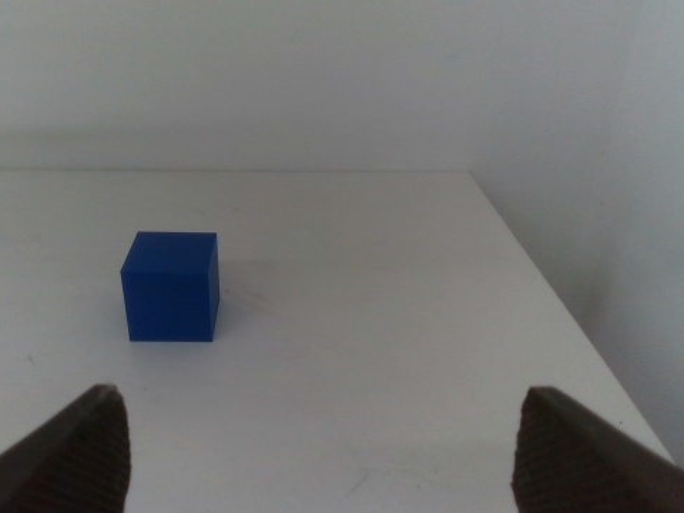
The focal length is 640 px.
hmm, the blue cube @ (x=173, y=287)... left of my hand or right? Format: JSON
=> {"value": "left"}
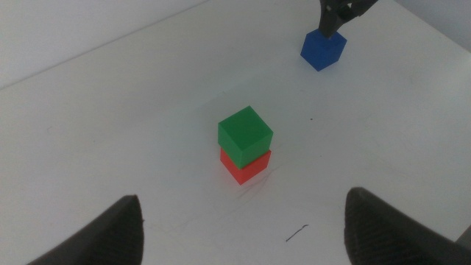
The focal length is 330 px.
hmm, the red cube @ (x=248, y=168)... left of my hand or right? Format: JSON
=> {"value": "right"}
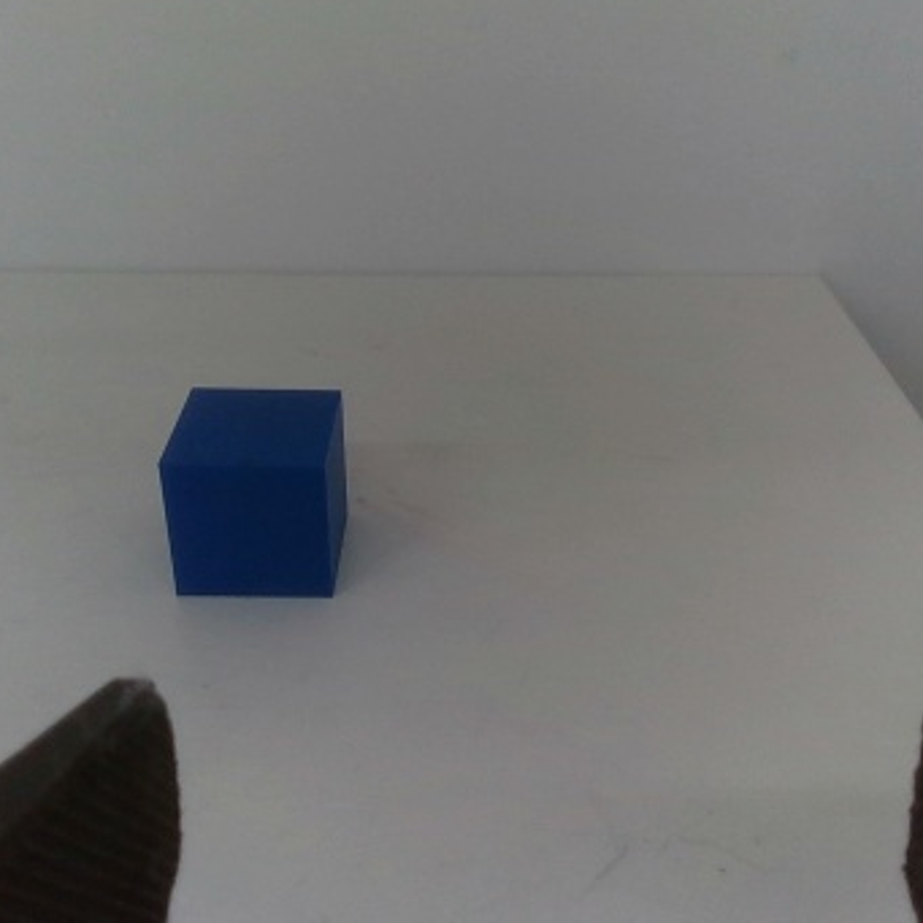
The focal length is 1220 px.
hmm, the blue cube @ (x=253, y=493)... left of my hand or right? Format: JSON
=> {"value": "left"}
